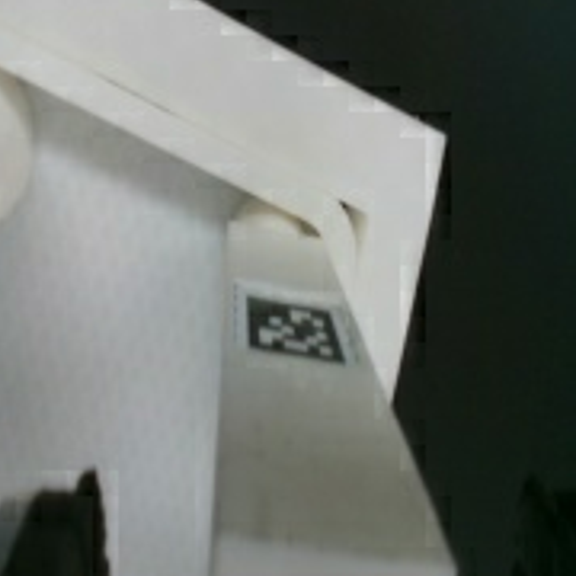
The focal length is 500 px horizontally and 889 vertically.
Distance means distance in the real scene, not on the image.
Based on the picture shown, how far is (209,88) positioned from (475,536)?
0.155 metres

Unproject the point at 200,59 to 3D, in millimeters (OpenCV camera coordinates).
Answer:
(-27, -39, 151)

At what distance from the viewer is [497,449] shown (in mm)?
215

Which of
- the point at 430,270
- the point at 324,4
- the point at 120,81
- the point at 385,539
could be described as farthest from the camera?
the point at 430,270

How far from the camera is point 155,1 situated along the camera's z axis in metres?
0.147

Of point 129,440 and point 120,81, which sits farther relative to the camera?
point 129,440

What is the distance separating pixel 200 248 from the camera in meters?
0.188

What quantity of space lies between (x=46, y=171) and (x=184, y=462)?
8.0 cm

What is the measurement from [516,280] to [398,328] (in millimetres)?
63

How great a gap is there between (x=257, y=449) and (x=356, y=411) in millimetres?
21

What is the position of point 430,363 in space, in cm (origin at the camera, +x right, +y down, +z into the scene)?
(5.7, 1.7, 20.6)

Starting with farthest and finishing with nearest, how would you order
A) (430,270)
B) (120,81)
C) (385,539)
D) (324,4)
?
(430,270), (324,4), (120,81), (385,539)

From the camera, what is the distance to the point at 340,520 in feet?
0.229

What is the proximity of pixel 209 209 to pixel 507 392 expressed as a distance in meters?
0.128

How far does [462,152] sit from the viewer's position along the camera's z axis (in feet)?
0.632

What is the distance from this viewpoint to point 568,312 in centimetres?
20.8

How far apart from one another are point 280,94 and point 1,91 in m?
0.089

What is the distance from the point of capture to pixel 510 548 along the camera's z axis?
0.224 metres

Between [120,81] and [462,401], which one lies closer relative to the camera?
[120,81]

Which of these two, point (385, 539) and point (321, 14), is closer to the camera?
point (385, 539)

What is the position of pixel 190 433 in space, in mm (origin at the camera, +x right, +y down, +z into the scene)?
(-39, 32, 200)

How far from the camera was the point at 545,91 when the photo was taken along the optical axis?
19.2 centimetres

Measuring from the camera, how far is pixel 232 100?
0.154m
